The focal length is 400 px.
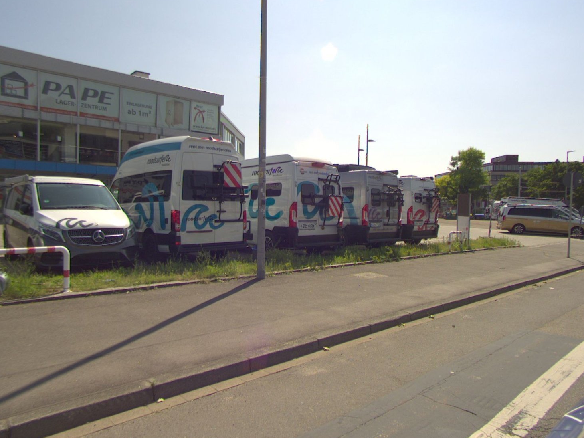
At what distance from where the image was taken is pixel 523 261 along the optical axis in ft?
41.7

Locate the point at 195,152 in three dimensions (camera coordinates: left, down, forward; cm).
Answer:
(210, -138, 849)

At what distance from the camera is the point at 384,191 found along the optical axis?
12.0 meters

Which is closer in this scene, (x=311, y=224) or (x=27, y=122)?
(x=311, y=224)

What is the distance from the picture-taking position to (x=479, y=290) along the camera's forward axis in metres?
7.91

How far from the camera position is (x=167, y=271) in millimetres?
7258

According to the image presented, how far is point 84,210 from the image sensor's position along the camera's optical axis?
731 cm

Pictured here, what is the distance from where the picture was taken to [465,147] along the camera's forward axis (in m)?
79.9

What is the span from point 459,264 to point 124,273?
8.63 meters

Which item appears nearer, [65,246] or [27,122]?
[65,246]

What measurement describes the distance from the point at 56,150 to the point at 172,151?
31.1 m

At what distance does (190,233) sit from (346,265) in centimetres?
376

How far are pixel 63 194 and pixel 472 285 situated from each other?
393 inches

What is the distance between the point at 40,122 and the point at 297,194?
25.3 metres

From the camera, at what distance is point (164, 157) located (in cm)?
870

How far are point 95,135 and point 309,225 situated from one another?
29.4 m

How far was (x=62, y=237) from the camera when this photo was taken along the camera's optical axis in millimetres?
6583

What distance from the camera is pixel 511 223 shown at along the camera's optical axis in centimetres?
2816

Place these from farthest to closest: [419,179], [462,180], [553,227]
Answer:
1. [462,180]
2. [553,227]
3. [419,179]

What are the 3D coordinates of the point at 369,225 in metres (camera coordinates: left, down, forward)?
(-2.22, 0.19, 11.71)

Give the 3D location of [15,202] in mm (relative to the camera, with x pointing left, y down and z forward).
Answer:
(6219, -359, 8446)

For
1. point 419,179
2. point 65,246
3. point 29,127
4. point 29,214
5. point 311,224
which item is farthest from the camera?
point 29,127

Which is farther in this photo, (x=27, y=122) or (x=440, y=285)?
(x=27, y=122)
